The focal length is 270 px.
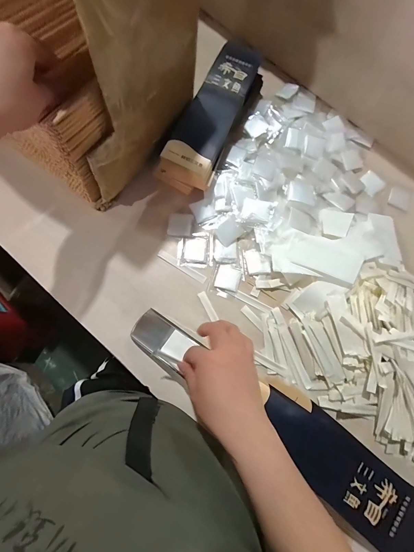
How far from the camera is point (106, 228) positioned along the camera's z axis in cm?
45.4

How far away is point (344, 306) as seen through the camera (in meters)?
0.40

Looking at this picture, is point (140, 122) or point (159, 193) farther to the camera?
point (159, 193)

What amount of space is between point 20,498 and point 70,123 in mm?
344

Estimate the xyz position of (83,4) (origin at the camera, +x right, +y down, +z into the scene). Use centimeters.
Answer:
(-10.4, -22.7, 22.3)

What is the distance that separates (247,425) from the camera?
26.9cm

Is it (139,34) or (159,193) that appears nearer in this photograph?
(139,34)

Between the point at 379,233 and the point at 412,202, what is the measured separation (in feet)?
0.46

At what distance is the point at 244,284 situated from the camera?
1.443ft

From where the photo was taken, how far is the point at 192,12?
0.34m

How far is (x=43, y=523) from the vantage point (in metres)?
0.17

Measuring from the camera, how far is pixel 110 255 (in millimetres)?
446

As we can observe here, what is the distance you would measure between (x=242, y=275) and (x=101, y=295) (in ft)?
0.76

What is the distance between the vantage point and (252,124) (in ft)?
1.63

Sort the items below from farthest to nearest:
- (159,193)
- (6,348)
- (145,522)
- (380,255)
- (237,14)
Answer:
1. (6,348)
2. (237,14)
3. (159,193)
4. (380,255)
5. (145,522)

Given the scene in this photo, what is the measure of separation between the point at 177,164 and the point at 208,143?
62 mm

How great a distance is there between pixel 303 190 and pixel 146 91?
0.28 meters

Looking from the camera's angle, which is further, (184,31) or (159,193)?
(159,193)

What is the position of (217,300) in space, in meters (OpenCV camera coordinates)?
(0.016, 0.040, 0.432)

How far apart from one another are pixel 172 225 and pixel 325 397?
1.190ft

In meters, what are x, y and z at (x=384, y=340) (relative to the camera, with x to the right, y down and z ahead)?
(0.246, 0.090, 0.370)

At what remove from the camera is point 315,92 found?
0.53 m

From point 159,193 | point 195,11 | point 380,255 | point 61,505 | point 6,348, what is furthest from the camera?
point 6,348
